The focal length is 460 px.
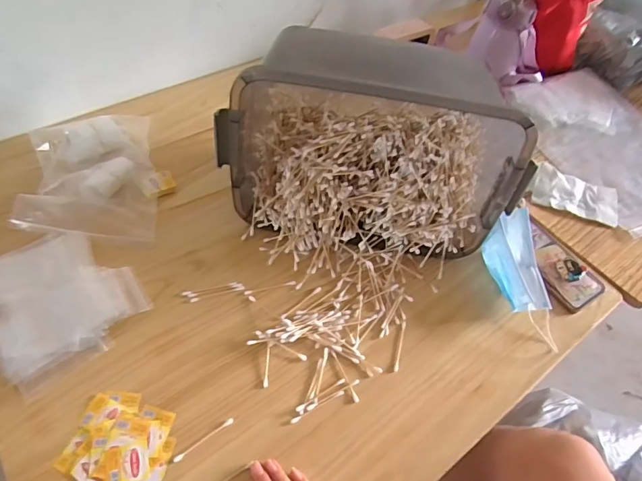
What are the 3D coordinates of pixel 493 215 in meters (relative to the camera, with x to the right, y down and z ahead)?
(0.238, -0.034, 0.635)

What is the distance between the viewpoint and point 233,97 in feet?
1.778

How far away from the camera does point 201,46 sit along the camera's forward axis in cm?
85.8

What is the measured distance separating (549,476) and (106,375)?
1.639 ft

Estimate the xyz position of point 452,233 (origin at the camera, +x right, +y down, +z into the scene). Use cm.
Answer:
(18.6, -1.0, 65.2)

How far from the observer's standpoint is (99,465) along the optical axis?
482 millimetres

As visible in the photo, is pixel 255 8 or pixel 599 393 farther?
pixel 599 393

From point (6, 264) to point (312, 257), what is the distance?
392 mm

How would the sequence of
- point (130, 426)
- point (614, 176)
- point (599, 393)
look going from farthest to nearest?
point (599, 393) → point (614, 176) → point (130, 426)

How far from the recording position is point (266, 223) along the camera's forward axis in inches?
26.43

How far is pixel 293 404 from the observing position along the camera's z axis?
0.539 metres

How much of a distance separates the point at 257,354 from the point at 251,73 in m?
0.338

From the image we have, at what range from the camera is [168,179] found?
719 mm

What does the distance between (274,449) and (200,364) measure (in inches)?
5.35

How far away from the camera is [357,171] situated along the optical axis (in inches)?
25.75

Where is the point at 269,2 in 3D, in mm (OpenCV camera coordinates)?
(-99, -456, 880)

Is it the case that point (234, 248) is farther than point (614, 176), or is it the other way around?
point (614, 176)

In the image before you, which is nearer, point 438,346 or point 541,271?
point 438,346

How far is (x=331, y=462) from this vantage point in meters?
0.505

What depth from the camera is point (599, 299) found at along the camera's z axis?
67.5 centimetres

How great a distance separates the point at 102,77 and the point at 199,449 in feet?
2.079

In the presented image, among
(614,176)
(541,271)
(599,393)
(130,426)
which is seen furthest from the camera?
(599,393)

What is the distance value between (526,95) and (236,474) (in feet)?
2.990
